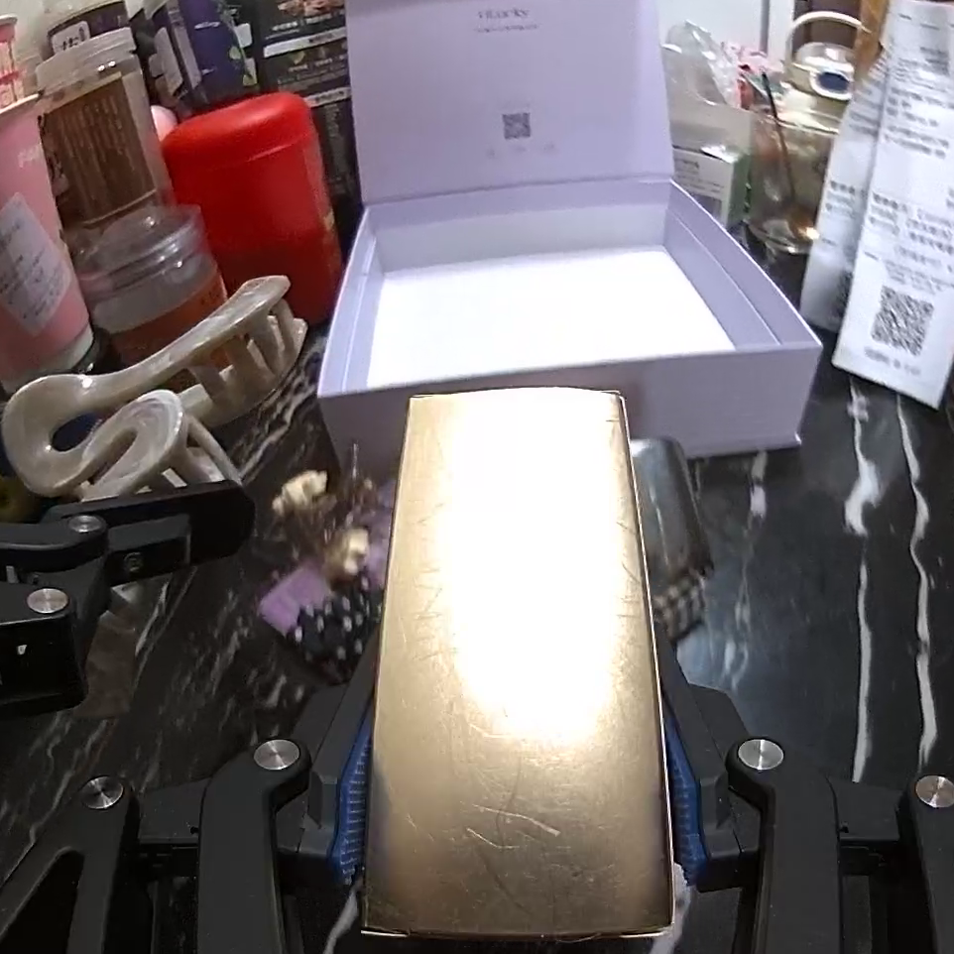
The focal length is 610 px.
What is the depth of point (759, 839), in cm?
6.4
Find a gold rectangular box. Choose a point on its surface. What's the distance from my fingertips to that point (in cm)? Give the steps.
Where the fingertips would meet: at (525, 642), depth ≈ 12.9 cm
Gold rectangular box: at (518, 815), depth ≈ 7.8 cm
Forward = object depth - fingertip depth = 7.8 - 12.9 = -5.1 cm
Right of the fingertips ≈ -0.1 cm
Down from the fingertips ≈ 1.3 cm
Total distance = √(forward² + right² + down²) = √((-5.1)² + (-0.1)² + 1.3²) = 5.3 cm
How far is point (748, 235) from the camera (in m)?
0.453
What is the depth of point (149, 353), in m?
0.280
